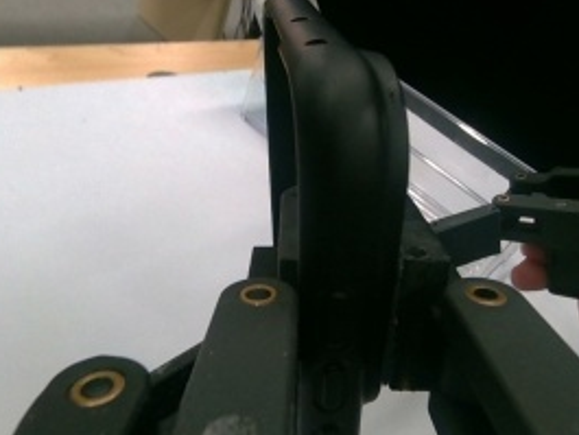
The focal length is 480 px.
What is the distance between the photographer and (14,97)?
34.9cm

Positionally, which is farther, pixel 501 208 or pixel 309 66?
pixel 501 208

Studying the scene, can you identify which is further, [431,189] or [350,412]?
[431,189]

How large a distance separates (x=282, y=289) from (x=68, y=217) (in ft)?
0.80

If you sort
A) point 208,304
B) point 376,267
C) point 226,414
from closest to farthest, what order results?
point 226,414 < point 376,267 < point 208,304

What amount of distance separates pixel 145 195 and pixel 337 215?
267 mm

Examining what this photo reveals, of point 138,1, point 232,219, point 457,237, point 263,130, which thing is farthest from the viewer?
point 138,1

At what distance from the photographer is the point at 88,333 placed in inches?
9.08

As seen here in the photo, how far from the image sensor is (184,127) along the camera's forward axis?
1.284 feet

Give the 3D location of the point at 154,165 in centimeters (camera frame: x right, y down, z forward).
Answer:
(-9.8, -3.8, 34.4)

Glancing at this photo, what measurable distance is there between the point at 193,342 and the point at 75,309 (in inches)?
2.41

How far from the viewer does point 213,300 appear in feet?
0.88

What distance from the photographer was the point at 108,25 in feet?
6.71

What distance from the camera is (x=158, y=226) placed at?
0.30m

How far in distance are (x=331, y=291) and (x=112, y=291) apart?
205 millimetres

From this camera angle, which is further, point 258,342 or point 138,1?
point 138,1

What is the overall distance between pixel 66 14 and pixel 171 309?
2.00m

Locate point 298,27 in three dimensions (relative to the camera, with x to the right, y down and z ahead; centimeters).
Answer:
(0.2, -3.6, 8.9)

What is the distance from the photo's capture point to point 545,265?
20.7 cm

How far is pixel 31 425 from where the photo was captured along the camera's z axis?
0.05m

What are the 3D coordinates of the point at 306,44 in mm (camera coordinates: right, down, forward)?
(3, -28, 78)

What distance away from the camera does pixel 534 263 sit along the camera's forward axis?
210 millimetres

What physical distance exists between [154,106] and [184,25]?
1.79 m
